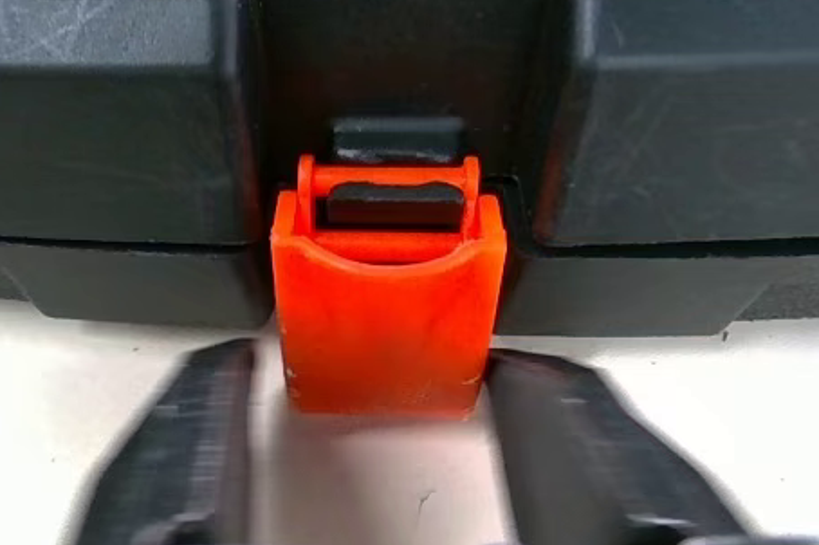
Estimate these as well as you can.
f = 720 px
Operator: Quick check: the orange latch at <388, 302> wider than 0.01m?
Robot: Yes.
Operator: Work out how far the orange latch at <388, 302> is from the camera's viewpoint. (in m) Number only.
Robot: 0.08
